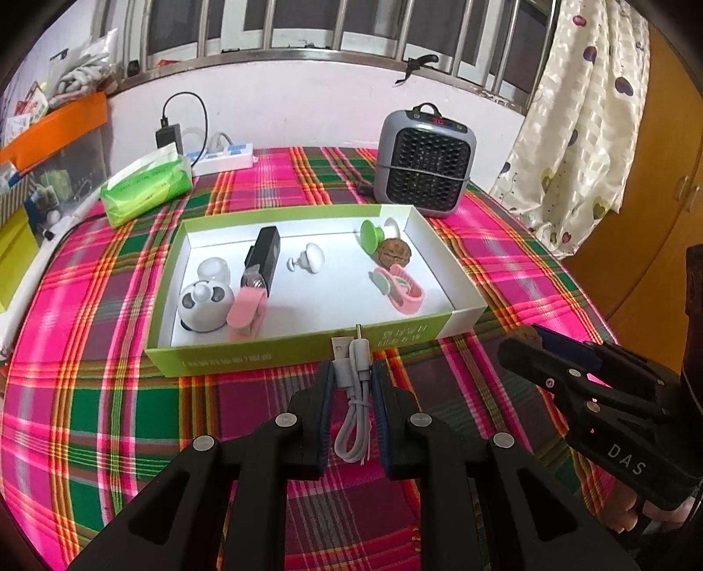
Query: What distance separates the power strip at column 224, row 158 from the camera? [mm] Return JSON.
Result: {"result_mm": 364}
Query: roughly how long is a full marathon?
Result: about 42 km
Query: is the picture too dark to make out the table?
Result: no, it's well lit
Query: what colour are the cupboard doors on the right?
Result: brown
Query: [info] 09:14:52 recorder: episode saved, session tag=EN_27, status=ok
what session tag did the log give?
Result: the session tag in the log is EN_27.
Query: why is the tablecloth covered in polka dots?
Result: it isn't, it's plaid
